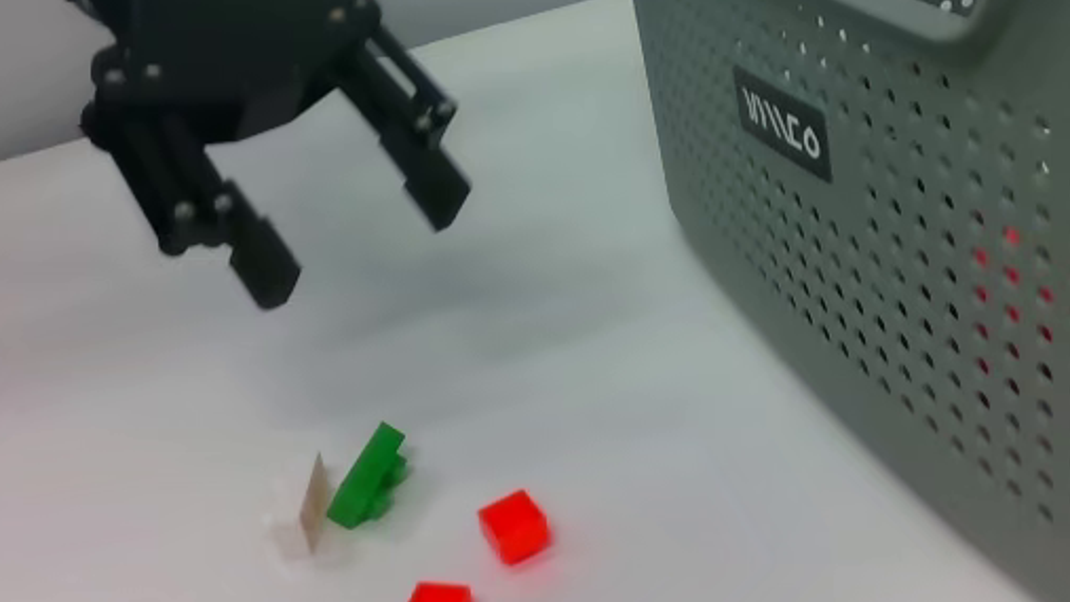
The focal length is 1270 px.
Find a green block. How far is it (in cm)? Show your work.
Pixel: (364, 493)
Endpoints: (343, 527), (403, 436)
Size in the image = √((403 - 343)² + (527 - 436)²) = 109 px
Actual size ≈ 3.5 cm
Distance = focal length × actual size / size in the image = 1270 × 3.5 / 109 = 40.8 cm
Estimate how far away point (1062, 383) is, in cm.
28.4
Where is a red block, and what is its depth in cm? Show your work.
Pixel: (513, 524)
Endpoints: (503, 501), (530, 555)
Size in the image = √((530 - 503)² + (555 - 501)²) = 60 px
Actual size ≈ 1.7 cm
Distance = focal length × actual size / size in the image = 1270 × 1.7 / 60 = 36.0 cm
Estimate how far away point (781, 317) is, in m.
0.42
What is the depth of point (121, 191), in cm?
67.4
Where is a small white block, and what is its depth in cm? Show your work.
Pixel: (302, 493)
Endpoints: (284, 555), (315, 455)
Size in the image = √((315 - 284)² + (555 - 455)²) = 105 px
Actual size ≈ 3.3 cm
Distance = focal length × actual size / size in the image = 1270 × 3.3 / 105 = 39.9 cm
